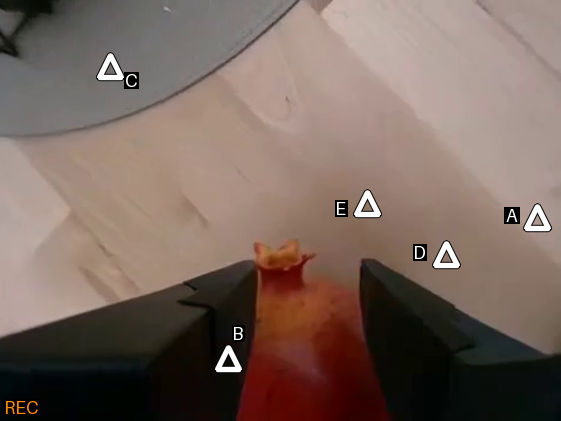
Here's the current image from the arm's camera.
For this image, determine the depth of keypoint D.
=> 15.8 centimetres
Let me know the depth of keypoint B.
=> 6.9 centimetres
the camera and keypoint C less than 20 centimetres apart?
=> yes
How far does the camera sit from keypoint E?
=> 15.9 centimetres
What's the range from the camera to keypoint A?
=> 15.2 centimetres
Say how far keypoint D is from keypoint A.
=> 3.8 centimetres
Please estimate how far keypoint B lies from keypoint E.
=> 10.5 centimetres
